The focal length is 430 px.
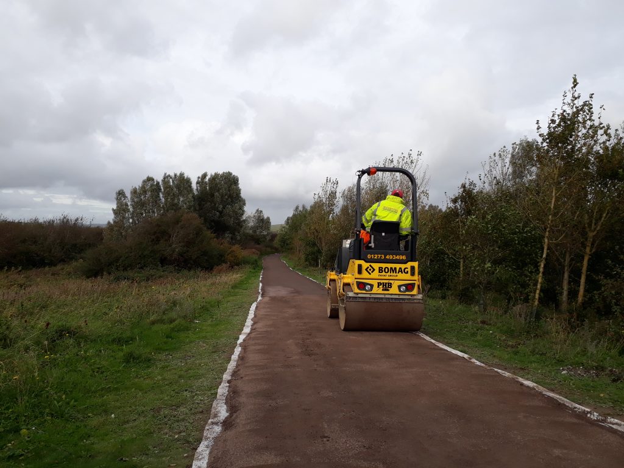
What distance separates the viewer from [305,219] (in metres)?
55.4

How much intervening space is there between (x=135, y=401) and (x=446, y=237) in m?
12.5

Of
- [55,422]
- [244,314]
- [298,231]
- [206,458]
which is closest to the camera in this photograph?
[206,458]

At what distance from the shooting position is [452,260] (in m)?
16.8

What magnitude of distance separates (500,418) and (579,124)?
29.1 ft

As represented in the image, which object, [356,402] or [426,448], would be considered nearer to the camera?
[426,448]

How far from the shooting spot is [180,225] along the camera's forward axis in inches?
1313

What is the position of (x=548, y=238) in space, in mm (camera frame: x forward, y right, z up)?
(11156, 6204, -120)

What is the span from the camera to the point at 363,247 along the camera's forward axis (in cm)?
943

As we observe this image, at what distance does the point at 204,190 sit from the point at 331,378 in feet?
162

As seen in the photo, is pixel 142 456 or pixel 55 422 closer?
pixel 142 456

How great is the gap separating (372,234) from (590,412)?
5342 millimetres

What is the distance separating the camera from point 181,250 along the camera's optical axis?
105 feet

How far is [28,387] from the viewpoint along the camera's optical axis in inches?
224

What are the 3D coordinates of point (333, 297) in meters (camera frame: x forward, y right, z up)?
(11.11, 0.56, -1.66)

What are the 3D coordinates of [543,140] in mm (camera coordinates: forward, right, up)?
(11203, 6085, 2461)

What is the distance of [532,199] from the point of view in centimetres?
1117

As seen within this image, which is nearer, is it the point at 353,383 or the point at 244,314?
the point at 353,383

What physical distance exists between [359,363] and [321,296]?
34.6 feet

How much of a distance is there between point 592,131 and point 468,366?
7.31 metres

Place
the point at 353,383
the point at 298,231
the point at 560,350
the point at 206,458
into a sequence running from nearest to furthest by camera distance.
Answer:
the point at 206,458, the point at 353,383, the point at 560,350, the point at 298,231

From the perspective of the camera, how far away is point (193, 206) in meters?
51.1

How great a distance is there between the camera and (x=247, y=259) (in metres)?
45.7
